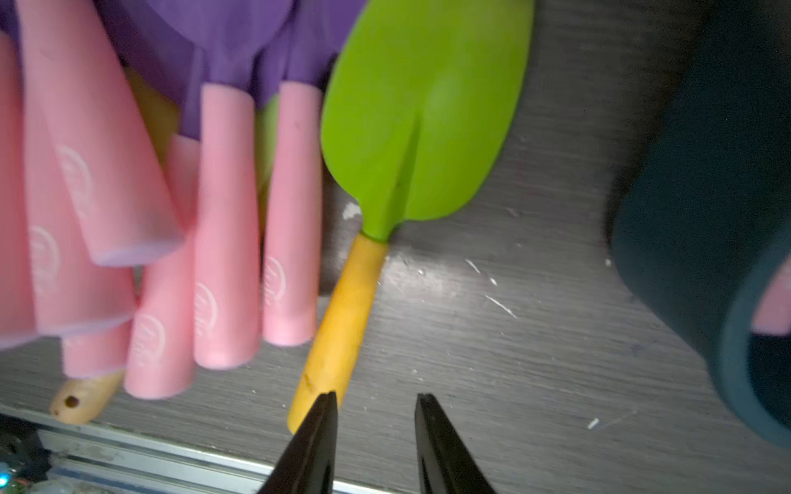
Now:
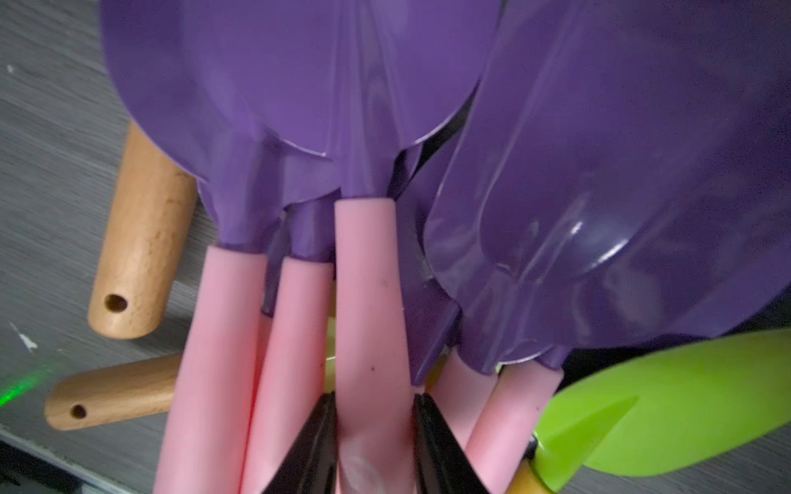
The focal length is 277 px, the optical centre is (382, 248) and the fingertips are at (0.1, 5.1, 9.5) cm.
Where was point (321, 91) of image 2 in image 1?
out of view
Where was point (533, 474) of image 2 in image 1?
[359, 234]
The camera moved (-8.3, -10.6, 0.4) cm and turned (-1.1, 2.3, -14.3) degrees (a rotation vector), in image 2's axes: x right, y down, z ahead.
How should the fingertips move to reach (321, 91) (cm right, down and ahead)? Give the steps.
In image 1: out of view, so can't triangulate
Depth ≈ 7.5 cm
Right of the camera ≈ -1.7 cm
Down from the camera ≈ -4.0 cm
Offset = (right, down, depth) - fingertips = (-1.7, -4.0, 7.5) - (0.1, 5.1, 9.5) = (-1.8, -9.1, -2.0) cm
Between the fingers? no
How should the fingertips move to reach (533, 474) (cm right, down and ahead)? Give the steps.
In image 1: (359, 234)
Lens distortion: small
With the camera's turn undone = (359, 234) rotated by (1.1, -2.3, 14.3) degrees = (353, 222)
Disparity in y = 222 - 474 = -252 px
Pixels from centre = 222 - 248 = -26 px
Depth = (focal length * move down - pixels from centre * move ahead) / disparity = (277 * (-10.6) - (-26) * 0.4) / (-252) = (-2936.2 - (-10.4)) / (-252) = -2925.8 / (-252) = 11.6 cm
Right of the camera ≈ 6.4 cm
Down from the camera ≈ 8.8 cm
Offset = (right, down, depth) - fingertips = (6.4, 8.8, 11.6) - (0.1, 5.1, 9.5) = (6.3, 3.7, 2.1) cm
Between the fingers? no
